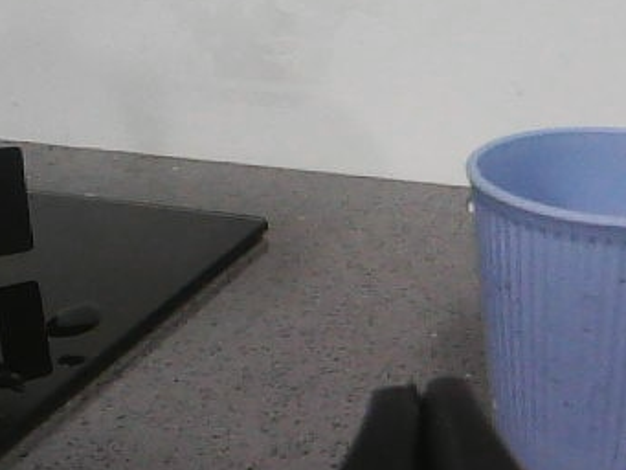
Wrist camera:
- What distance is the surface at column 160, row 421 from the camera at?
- 32.9 cm.
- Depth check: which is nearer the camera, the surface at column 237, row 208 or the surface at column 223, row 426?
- The surface at column 223, row 426.
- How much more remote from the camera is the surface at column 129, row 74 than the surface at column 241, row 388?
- 26.4 cm.
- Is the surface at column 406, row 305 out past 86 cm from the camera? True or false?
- False.
